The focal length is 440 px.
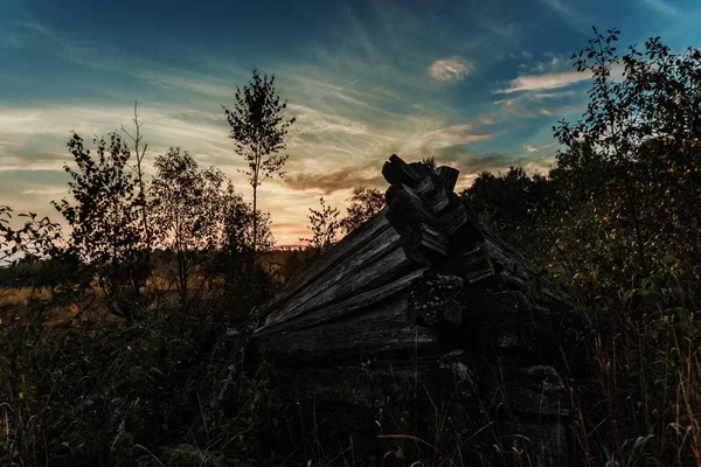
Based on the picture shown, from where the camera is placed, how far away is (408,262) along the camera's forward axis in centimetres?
396

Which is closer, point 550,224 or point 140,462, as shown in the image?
point 140,462

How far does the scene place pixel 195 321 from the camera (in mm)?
6398

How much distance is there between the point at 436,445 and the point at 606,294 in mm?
3014

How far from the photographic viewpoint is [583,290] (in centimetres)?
489

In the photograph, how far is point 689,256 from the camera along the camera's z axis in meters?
4.17

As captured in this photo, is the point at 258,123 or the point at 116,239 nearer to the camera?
the point at 116,239

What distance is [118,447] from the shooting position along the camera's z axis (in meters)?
3.18

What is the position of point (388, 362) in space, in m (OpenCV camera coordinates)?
(0.32, 1.07, 3.65)

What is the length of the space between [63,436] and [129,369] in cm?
99

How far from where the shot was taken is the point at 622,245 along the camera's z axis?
17.5 ft

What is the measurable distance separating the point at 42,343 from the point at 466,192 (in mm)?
28308

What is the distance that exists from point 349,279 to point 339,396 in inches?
45.6

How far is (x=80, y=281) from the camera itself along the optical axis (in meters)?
7.82

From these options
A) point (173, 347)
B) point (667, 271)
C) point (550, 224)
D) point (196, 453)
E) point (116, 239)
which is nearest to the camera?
point (196, 453)

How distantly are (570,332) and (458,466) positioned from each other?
186 centimetres

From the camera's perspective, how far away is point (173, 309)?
6.24m

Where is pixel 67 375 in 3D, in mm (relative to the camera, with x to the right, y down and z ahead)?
(-2848, 1427, 4406)

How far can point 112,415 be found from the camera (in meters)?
3.79

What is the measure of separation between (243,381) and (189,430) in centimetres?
58

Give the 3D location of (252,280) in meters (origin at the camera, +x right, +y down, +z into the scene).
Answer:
(-1.83, 0.89, 8.23)

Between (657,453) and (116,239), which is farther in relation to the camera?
(116,239)

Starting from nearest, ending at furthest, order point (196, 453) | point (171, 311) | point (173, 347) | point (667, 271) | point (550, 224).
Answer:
point (196, 453), point (667, 271), point (173, 347), point (171, 311), point (550, 224)
